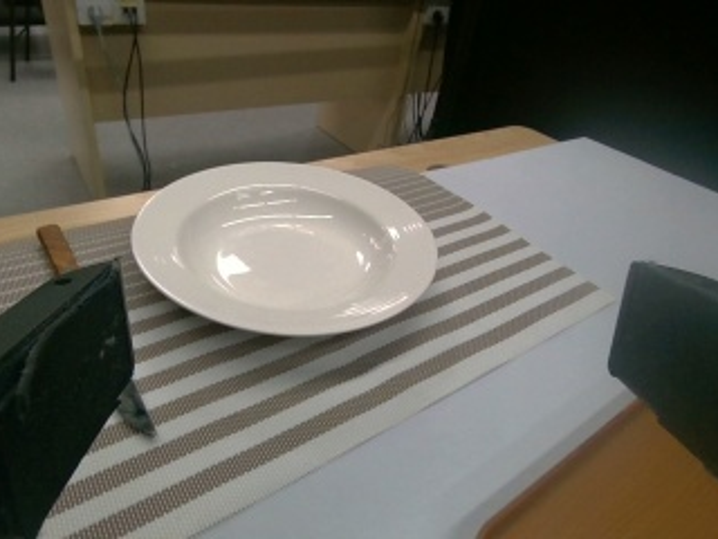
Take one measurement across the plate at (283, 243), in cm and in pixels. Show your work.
Physical size ≈ 20.4 cm
Opposite edges: (133, 249), (436, 249)
Apparent size = 436 − 133 = 303 px
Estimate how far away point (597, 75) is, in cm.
108.1
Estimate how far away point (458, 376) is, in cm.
29.7
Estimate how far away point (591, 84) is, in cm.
110.2
